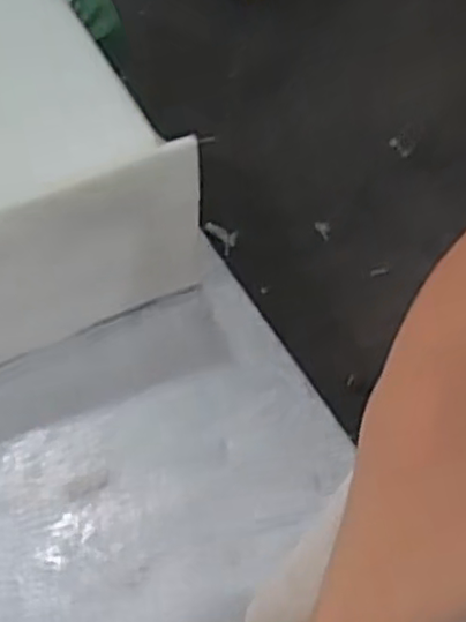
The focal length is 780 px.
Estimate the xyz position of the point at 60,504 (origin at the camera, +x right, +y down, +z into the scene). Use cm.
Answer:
(-14.0, 15.7, 60.9)

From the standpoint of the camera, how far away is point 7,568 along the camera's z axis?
0.567 metres

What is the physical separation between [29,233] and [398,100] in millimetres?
1472

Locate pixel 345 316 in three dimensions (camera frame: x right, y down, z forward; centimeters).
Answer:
(21.8, 2.1, 162.5)

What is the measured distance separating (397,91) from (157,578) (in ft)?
5.202

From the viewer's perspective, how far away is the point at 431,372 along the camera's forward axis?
0.310 metres

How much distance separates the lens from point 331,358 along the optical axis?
156.8 cm

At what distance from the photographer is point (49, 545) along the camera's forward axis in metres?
0.583

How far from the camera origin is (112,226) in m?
0.668

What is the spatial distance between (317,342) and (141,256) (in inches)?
36.08

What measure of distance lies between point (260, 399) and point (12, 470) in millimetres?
225

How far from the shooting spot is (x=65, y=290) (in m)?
0.686

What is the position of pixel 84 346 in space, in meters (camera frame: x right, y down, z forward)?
(-0.138, 0.034, 0.721)

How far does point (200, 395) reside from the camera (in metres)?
0.697

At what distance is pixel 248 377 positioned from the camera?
2.339ft

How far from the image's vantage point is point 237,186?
6.247 ft
